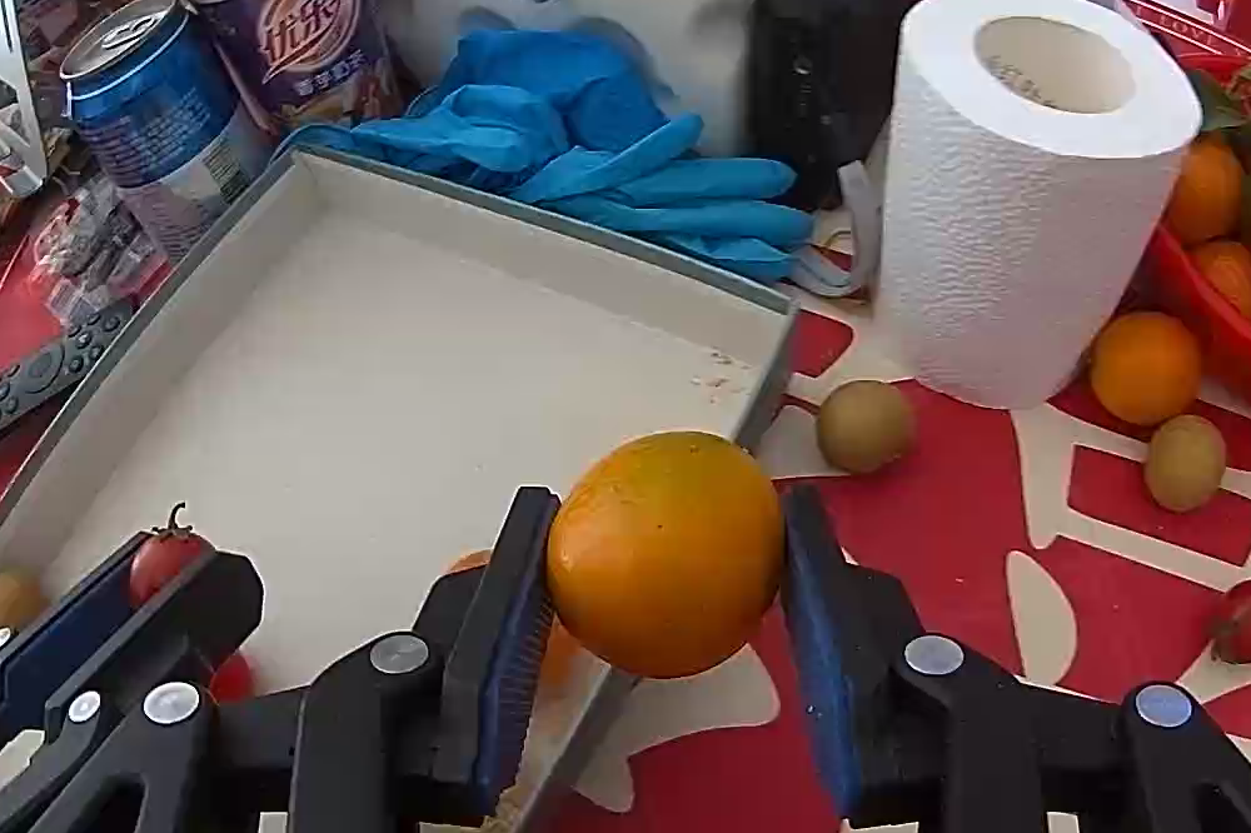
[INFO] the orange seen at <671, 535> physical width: 32 mm
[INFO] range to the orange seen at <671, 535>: 97 mm
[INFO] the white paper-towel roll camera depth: 150 mm
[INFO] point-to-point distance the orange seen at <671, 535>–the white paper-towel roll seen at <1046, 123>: 120 mm
